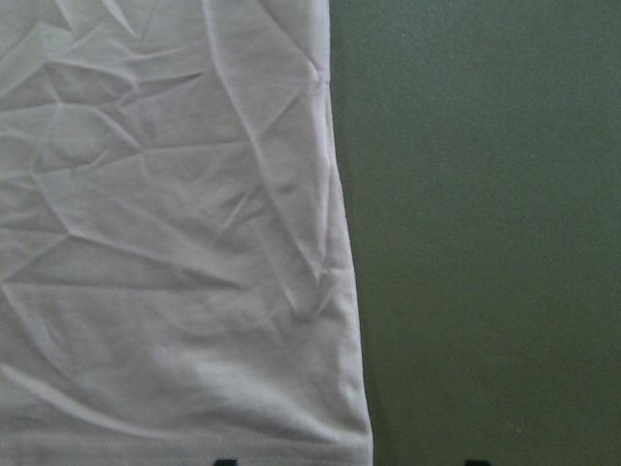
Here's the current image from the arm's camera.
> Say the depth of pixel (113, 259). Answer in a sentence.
Pixel (113, 259) lies at roughly 16.6 cm from the camera.
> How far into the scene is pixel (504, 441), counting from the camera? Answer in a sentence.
The estimated depth of pixel (504, 441) from the camera is 15.1 cm.
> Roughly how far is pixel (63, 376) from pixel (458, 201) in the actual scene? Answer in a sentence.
Measured point to point, pixel (63, 376) and pixel (458, 201) are 15.6 cm apart.
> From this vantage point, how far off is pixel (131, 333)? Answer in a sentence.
The camera sees pixel (131, 333) at a depth of 16.3 cm.
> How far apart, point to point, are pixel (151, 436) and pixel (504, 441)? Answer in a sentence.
The distance from pixel (151, 436) to pixel (504, 441) is 12.2 cm.
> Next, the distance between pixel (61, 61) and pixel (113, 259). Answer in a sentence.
The actual distance between pixel (61, 61) and pixel (113, 259) is close to 8.0 cm.
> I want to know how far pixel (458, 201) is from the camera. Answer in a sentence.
The z-distance from the camera to pixel (458, 201) is 15.9 cm.
